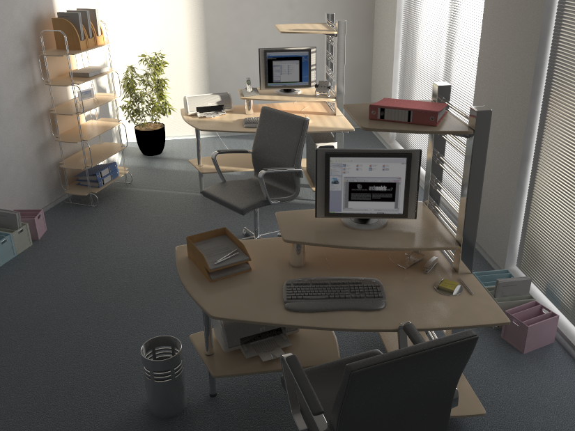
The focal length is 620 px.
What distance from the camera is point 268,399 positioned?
11.0ft

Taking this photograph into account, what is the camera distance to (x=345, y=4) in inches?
275

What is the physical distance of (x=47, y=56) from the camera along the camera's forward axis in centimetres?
525

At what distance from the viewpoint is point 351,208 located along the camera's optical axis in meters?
3.16

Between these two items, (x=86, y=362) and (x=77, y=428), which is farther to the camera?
(x=86, y=362)

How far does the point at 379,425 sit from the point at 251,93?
3.94m

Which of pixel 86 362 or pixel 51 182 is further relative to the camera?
pixel 51 182

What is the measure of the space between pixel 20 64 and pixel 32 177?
97 centimetres

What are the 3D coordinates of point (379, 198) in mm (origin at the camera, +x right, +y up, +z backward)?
(465, 85, -3130)

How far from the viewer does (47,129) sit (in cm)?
546

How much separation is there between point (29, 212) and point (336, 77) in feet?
9.33

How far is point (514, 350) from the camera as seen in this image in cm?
369

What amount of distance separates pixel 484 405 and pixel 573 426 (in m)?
0.43

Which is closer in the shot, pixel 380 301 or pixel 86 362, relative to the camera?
pixel 380 301

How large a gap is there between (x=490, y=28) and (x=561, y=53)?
2.66 ft

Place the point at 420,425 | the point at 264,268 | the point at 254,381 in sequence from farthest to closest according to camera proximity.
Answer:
1. the point at 254,381
2. the point at 264,268
3. the point at 420,425

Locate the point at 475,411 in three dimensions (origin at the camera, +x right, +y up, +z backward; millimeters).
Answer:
(920, -960, -3051)

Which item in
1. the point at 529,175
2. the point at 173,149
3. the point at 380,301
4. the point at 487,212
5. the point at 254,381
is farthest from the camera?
the point at 173,149

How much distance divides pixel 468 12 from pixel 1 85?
3.73 m

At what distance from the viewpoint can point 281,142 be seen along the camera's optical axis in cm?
457

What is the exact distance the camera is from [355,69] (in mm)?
7333

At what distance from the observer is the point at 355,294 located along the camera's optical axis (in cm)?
287

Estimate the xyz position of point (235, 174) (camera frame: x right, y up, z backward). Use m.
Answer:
(-0.53, 0.42, -6.29)
